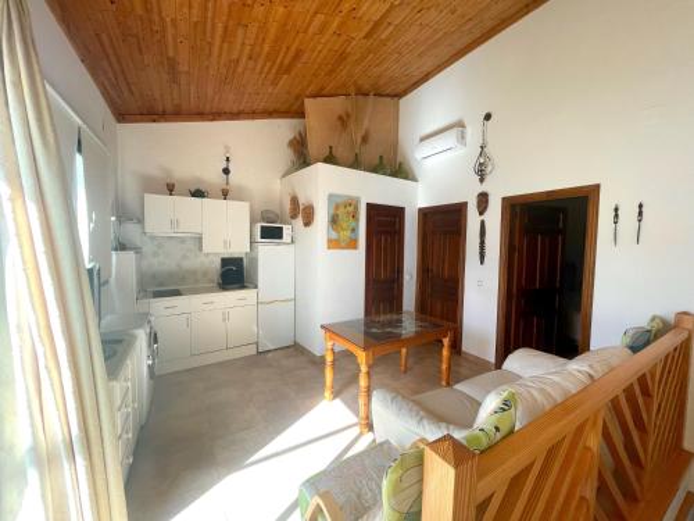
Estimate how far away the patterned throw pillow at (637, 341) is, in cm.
187.6
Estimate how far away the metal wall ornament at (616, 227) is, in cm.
248.6
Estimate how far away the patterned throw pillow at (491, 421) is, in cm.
87.9
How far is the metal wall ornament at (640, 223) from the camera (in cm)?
234.6
